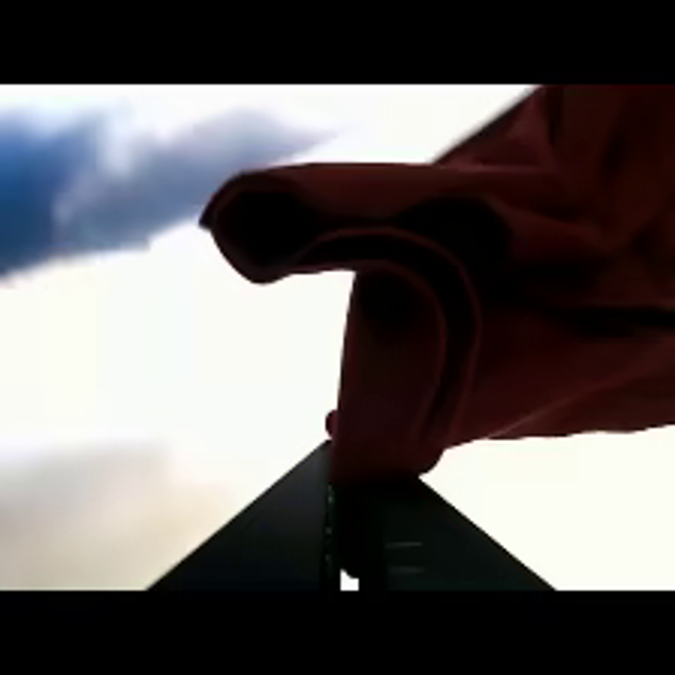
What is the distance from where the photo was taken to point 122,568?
0.411 metres

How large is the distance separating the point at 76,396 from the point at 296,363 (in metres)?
0.122

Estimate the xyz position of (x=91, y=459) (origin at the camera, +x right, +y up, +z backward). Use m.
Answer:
(-0.124, -0.061, -0.401)

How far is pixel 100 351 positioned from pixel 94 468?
0.219 ft

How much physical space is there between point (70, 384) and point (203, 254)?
0.332ft

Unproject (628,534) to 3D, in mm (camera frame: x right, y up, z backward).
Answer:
(188, -112, -435)

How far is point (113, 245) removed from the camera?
380 mm

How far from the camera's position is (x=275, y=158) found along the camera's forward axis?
366 millimetres

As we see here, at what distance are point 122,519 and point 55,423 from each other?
0.066m

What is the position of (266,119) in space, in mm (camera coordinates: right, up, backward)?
(-24, 115, -362)

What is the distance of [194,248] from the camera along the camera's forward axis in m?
0.385

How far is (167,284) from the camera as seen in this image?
388 mm

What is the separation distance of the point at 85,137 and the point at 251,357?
141mm

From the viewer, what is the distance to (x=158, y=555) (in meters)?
0.410

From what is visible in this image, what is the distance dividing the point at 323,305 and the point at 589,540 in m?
0.214

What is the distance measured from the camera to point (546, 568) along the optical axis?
43.2cm

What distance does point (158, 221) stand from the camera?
0.374 meters

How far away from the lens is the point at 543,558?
1.415 ft
